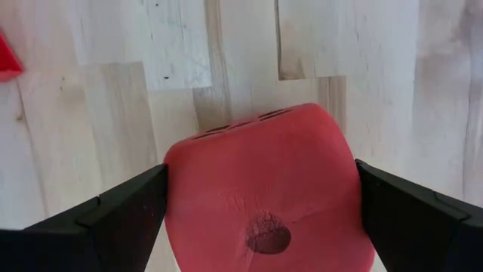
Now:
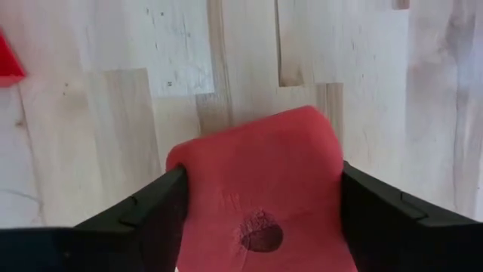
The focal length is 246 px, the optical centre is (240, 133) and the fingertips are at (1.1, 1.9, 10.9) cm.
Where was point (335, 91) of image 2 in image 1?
[338, 85]
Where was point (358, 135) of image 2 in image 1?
[361, 128]
